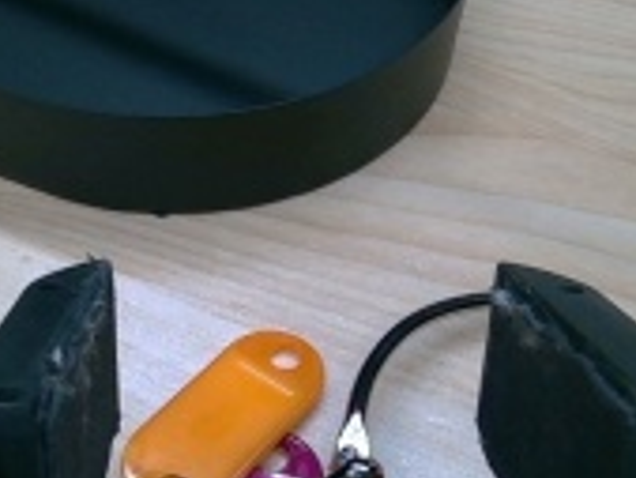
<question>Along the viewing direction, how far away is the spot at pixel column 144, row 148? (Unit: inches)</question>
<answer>About 6.9 inches</answer>
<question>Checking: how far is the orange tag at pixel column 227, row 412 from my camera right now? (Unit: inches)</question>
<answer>About 6.0 inches</answer>
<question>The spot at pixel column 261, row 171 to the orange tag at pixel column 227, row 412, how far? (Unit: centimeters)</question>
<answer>About 5.9 centimeters</answer>
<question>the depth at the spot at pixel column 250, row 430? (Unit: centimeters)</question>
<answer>About 15.0 centimeters</answer>
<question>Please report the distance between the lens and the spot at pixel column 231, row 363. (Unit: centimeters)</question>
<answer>About 16.0 centimeters</answer>
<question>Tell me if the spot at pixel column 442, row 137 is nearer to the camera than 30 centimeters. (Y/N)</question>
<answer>Y</answer>
